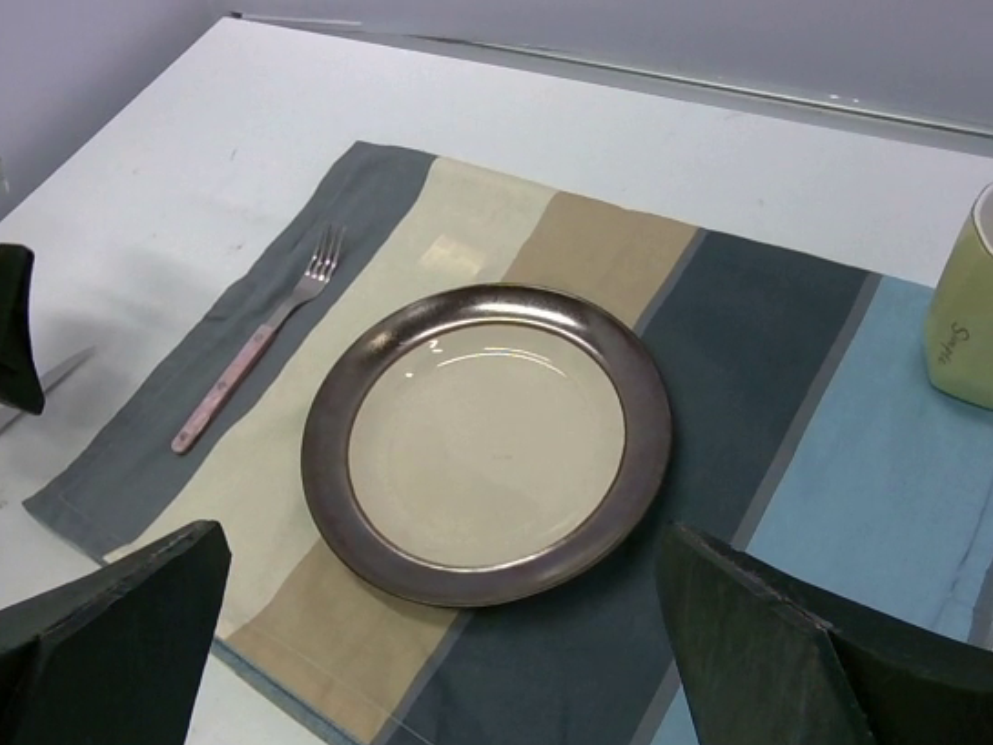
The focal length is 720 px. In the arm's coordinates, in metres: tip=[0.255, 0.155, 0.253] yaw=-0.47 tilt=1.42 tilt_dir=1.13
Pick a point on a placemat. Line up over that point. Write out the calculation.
Placemat: at (529, 727)
Where the gripper would land: (548, 739)
Error right in the picture ~ -0.009 m
Error up in the picture ~ 0.007 m
Picture right, in the arm's axes = (cos(yaw), sin(yaw)) = (cos(-0.47), sin(-0.47)) = (0.892, -0.453)
Picture up, in the arm's axes = (-sin(yaw), cos(yaw)) = (0.453, 0.892)
Move = error right * picture right + error up * picture up = -0.009 * (0.892, -0.453) + 0.007 * (0.453, 0.892) = (-0.005, 0.010) m
Goal = tip + move = (0.255, 0.155) + (-0.005, 0.010) = (0.250, 0.165) m
Distance to move = sqrt((-0.005)**2 + 0.010**2) = 0.011 m
Already lined up (within 0.02 m)? 0.011 < 0.02, so yes
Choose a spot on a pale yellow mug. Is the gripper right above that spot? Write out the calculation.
Pale yellow mug: at (975, 328)
Where the gripper would land: (548, 739)
Error right in the picture ~ 0.232 m
Error up in the picture ~ 0.172 m
Picture right, in the arm's axes = (cos(yaw), sin(yaw)) = (cos(-0.47), sin(-0.47)) = (0.892, -0.453)
Picture up, in the arm's axes = (-sin(yaw), cos(yaw)) = (0.453, 0.892)
Move = error right * picture right + error up * picture up = 0.232 * (0.892, -0.453) + 0.172 * (0.453, 0.892) = (0.285, 0.048) m
Goal = tip + move = (0.255, 0.155) + (0.285, 0.048) = (0.540, 0.203) m
Distance to move = sqrt(0.285**2 + 0.048**2) = 0.289 m
Lined up (within 0.02 m)? 0.289 >= 0.02, so no
